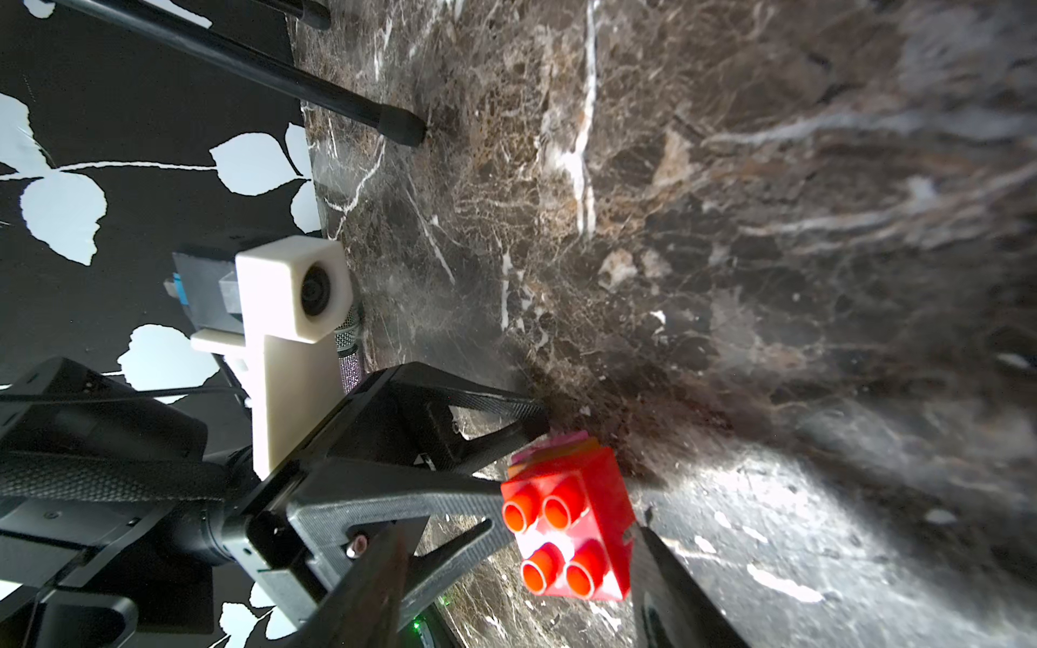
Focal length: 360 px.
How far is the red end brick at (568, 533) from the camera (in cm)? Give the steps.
Real size ≈ 3.8 cm
Opposite edges: (519, 547), (634, 516)
Size in the image = √((634 - 519)² + (547 - 516)²) = 119 px
Depth = focal length × real size / size in the image = 360 × 3.8 / 119 = 11.5 cm
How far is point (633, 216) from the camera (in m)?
0.124
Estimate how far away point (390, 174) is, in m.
0.283
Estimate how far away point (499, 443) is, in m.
0.182
